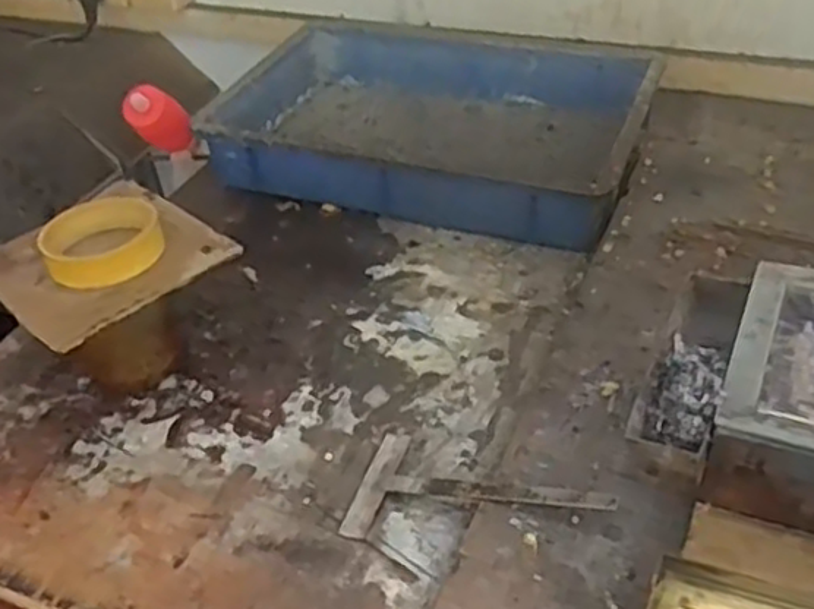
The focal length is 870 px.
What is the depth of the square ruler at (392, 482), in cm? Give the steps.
Edges: (337, 532), (617, 500)
True size: about 18.7 cm
Apparent size = sqrt((617 - 337)^2 + (532 - 500)^2) = 282 px
Depth = focal length * true size / apparent size = 870 * 18.7 / 282 = 57.7 cm
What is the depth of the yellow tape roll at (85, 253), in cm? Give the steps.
Edges: (36, 243), (165, 243)
True size: about 9.7 cm
Apparent size = 165 - 36 = 129 px
Depth = focal length * true size / apparent size = 870 * 9.7 / 129 = 65.4 cm
